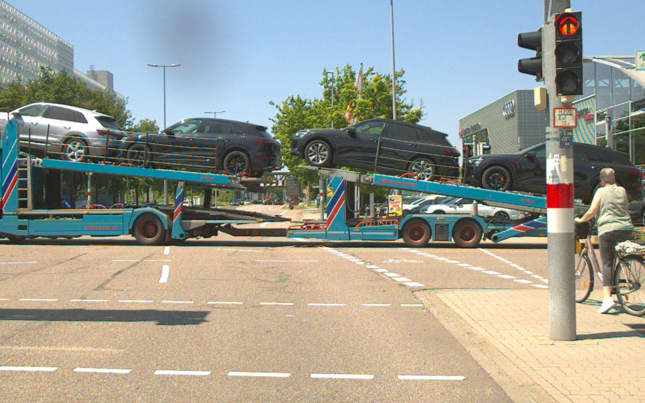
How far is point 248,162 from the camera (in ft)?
70.6

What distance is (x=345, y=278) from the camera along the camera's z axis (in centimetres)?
1327

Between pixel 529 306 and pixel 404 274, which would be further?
pixel 404 274

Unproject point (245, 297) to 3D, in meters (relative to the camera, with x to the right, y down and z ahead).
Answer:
(-1.11, 1.32, 10.99)

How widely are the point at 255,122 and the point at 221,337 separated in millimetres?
14152

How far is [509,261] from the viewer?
1639 cm

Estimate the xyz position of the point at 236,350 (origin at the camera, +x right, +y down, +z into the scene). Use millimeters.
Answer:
(-837, 1387, 7433)

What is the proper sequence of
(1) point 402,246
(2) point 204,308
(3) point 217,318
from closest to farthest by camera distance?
1. (3) point 217,318
2. (2) point 204,308
3. (1) point 402,246

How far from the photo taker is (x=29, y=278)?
519 inches

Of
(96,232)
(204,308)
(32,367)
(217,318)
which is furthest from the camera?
(96,232)

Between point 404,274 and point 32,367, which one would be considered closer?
point 32,367

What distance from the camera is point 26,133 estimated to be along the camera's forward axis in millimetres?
22341

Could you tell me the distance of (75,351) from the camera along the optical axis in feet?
23.7

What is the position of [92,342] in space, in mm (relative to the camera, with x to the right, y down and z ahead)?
(-2288, 1332, 7598)

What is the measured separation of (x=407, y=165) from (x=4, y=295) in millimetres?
12193

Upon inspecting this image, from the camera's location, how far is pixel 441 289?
468 inches

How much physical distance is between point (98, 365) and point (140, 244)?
16041 mm

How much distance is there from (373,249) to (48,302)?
11.3 metres

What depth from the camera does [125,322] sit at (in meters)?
8.79

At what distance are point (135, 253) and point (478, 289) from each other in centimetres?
1011

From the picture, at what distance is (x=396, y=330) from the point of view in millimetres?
8453

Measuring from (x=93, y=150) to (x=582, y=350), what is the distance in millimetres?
18019

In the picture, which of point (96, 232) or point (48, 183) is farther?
point (48, 183)
